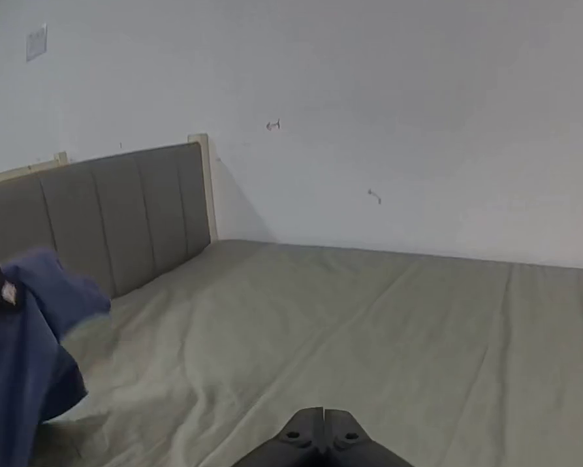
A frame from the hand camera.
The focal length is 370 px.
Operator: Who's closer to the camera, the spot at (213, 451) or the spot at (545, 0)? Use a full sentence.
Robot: Of the spot at (213, 451) and the spot at (545, 0), the camera is closer to the spot at (213, 451).
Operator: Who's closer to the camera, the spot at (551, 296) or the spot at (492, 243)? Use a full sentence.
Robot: Of the spot at (551, 296) and the spot at (492, 243), the camera is closer to the spot at (551, 296).
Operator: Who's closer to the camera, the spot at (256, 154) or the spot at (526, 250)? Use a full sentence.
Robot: Of the spot at (256, 154) and the spot at (526, 250), the camera is closer to the spot at (526, 250).
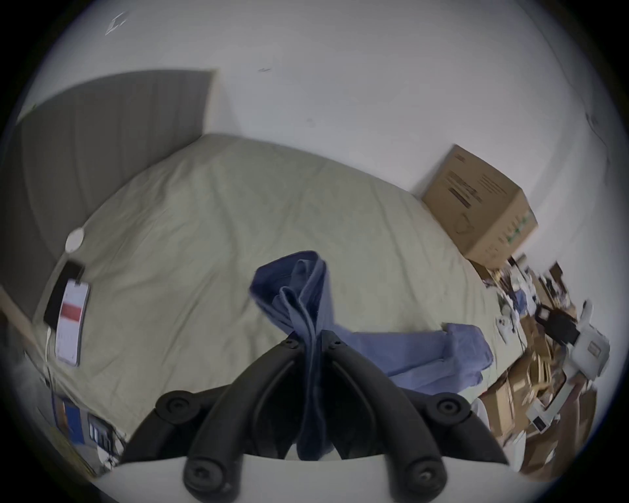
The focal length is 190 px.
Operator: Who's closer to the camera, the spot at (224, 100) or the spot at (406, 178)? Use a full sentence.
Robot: Of the spot at (224, 100) and the spot at (406, 178), the camera is closer to the spot at (224, 100).
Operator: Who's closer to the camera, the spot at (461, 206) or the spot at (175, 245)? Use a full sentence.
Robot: Of the spot at (461, 206) and the spot at (175, 245), the camera is closer to the spot at (175, 245).
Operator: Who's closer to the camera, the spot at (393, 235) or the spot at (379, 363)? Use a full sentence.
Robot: Of the spot at (393, 235) and the spot at (379, 363), the camera is closer to the spot at (379, 363).
